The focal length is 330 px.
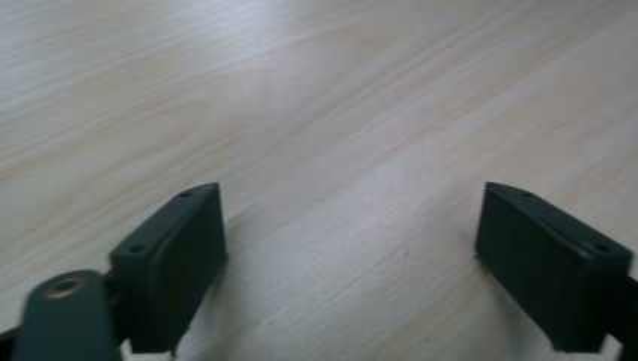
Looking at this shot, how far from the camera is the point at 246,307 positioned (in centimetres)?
10.1

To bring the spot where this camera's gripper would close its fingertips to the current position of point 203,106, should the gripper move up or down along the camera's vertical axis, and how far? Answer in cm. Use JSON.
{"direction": "up", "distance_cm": 3.9}

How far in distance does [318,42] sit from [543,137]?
104 millimetres

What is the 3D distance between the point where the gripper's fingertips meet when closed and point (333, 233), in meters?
0.012

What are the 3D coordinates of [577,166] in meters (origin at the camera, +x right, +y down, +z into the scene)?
(0.094, -0.005, 0.118)

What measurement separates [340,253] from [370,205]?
0.020 meters

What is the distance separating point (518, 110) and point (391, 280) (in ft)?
0.285

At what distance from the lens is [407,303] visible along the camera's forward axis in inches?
3.94

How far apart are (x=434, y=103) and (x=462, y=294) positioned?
0.244ft

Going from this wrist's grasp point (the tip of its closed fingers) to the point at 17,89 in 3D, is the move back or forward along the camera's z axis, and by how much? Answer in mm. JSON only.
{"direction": "forward", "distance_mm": 32}

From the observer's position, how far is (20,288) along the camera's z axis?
0.344 feet

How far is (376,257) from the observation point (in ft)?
0.351

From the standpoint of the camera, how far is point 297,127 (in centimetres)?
13.2

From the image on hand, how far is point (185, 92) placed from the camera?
0.467 feet

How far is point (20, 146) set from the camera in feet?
0.430

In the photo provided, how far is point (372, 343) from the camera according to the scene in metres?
0.096

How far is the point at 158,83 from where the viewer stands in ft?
0.468

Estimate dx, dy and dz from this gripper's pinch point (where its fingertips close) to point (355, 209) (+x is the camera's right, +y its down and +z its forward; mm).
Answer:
(3, 3, 1)

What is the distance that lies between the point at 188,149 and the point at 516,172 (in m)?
0.124

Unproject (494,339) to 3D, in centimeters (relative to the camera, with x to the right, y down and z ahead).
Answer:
(4.9, 4.4, 9.0)

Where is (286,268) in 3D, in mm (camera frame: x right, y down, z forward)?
(-11, 29, 106)

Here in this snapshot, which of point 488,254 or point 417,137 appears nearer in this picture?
point 488,254
